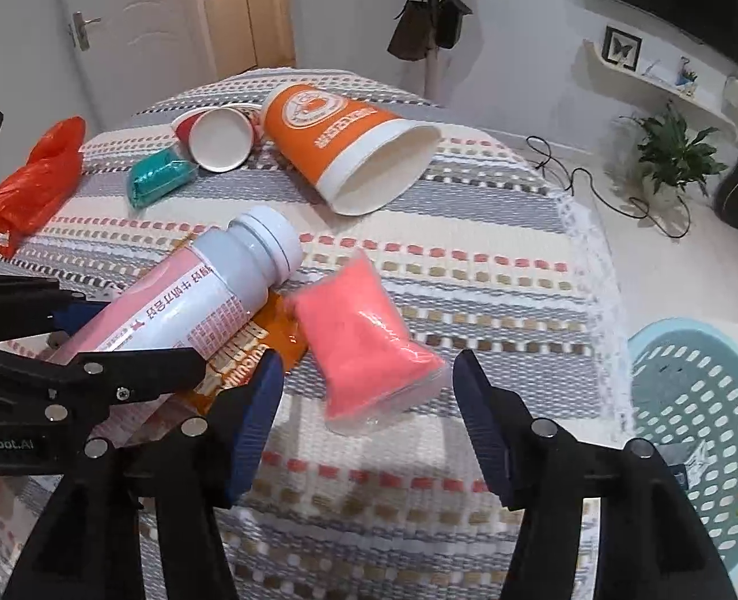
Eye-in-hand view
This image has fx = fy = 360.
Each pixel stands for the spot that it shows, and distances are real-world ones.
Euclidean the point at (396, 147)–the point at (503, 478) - 0.19 metres.
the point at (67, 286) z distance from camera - 0.19 metres.
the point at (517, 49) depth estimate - 1.21 metres.
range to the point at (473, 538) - 0.12 metres.
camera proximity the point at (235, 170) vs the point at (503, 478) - The point at (503, 478).
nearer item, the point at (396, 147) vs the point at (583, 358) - The point at (583, 358).
